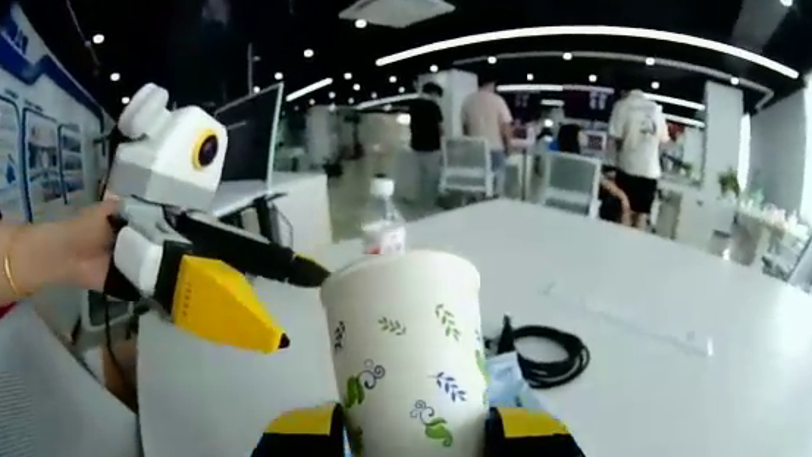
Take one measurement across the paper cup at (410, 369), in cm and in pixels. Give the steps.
True size ≈ 5.1 cm
Opposite edges: (336, 375), (484, 364)
Size in the image = √((484 - 336)² + (375 - 364)²) = 148 px
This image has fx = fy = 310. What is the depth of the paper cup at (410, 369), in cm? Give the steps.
Depth = focal length · true size / size in the image = 310 · 5.1 / 148 = 10.7 cm
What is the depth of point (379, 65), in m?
4.495
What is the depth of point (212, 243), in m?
0.167
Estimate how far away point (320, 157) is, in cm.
480.9
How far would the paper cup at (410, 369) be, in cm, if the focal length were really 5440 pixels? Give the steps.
Depth = focal length · true size / size in the image = 5440 · 5.1 / 148 = 187.5 cm
